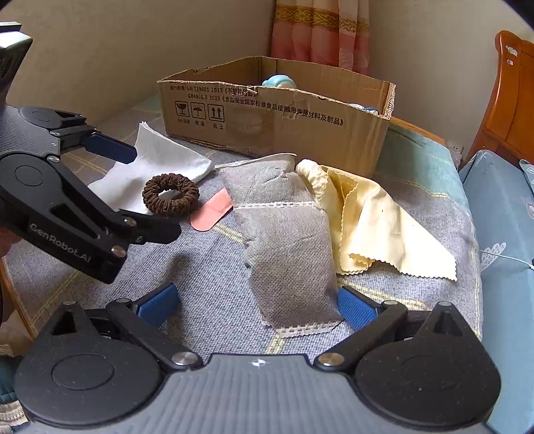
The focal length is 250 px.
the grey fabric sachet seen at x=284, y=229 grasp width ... 6 cm
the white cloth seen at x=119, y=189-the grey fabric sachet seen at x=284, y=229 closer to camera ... the grey fabric sachet
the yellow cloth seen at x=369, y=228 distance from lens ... 18 cm
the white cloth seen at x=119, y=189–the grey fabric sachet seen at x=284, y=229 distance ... 17 cm
